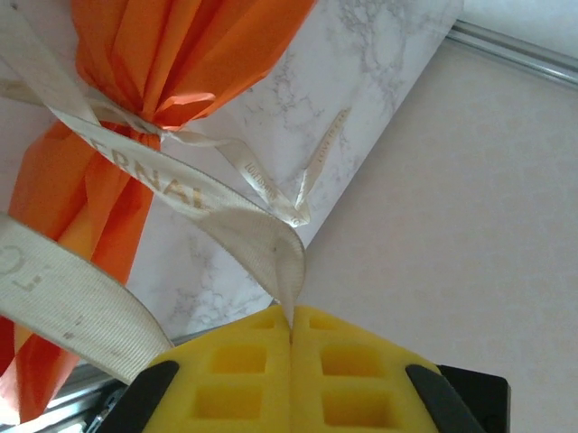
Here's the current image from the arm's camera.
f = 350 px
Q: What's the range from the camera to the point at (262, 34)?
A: 17.8 cm
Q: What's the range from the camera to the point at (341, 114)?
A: 49.1 cm
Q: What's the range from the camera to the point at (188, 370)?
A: 6.2 cm
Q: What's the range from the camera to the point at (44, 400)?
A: 20.4 cm
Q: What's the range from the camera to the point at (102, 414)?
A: 41.5 cm
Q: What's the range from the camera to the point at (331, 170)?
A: 59.0 cm
